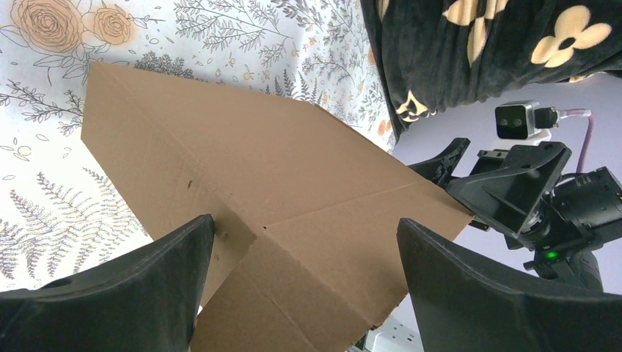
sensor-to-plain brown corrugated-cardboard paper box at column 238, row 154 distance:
18.2cm
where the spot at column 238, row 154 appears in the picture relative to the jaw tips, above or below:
above
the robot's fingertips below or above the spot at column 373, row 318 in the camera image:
above
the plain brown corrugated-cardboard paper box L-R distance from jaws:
4.1cm left
